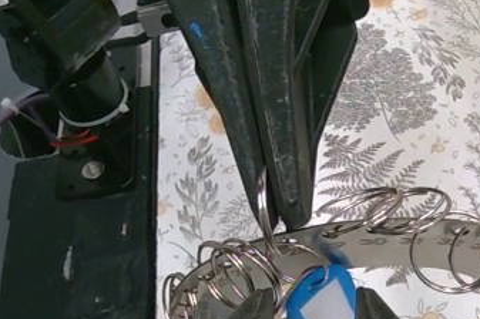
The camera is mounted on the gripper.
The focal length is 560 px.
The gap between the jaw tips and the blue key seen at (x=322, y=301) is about 0.005 metres.
